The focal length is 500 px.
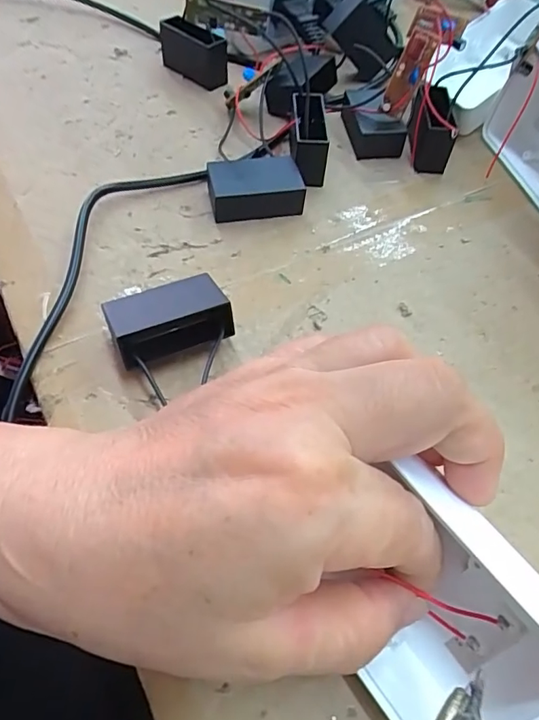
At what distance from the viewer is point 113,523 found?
113 millimetres

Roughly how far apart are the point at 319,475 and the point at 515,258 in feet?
0.701

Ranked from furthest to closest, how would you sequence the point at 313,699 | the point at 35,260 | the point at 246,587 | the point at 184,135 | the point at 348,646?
1. the point at 184,135
2. the point at 35,260
3. the point at 313,699
4. the point at 348,646
5. the point at 246,587

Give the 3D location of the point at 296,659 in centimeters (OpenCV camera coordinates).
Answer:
(0.7, 7.2, 12.1)

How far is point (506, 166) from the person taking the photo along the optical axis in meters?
0.302

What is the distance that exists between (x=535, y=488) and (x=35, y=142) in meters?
0.320

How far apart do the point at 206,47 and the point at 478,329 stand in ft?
0.846

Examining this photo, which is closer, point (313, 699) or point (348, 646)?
point (348, 646)

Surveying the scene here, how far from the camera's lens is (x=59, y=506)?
120 mm

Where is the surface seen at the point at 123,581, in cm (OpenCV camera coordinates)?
(-3.1, 4.8, 10.9)

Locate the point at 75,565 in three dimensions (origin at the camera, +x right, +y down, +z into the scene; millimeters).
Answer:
(-43, 45, 112)

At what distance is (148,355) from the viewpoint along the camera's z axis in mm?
204

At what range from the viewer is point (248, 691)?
0.154m

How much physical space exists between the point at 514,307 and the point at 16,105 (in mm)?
321

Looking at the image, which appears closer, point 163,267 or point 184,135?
point 163,267

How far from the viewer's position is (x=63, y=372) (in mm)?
213

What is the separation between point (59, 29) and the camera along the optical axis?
0.384 metres

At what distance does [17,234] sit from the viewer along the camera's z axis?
10.05 inches

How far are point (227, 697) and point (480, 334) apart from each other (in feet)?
0.595

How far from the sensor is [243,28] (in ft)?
0.912

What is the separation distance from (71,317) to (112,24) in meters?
0.286

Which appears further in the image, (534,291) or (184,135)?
(184,135)

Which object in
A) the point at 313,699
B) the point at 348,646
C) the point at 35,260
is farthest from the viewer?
the point at 35,260
